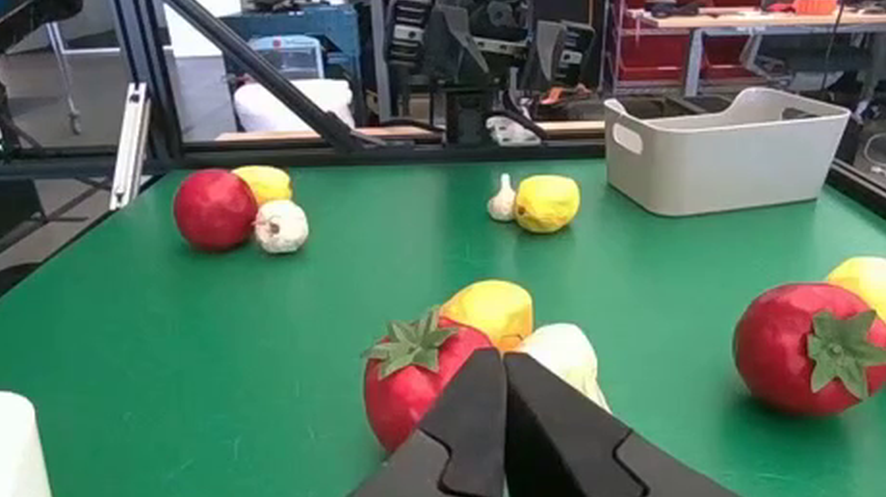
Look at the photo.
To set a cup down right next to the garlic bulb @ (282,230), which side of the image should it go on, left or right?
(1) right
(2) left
2
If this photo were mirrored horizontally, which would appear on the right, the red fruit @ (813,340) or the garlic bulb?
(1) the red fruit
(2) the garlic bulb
2
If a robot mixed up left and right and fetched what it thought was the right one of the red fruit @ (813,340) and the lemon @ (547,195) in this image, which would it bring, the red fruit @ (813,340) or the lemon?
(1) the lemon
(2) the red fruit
1
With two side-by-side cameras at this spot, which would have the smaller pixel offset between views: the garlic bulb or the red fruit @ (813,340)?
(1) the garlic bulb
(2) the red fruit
1
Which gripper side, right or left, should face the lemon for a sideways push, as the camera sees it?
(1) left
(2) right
2
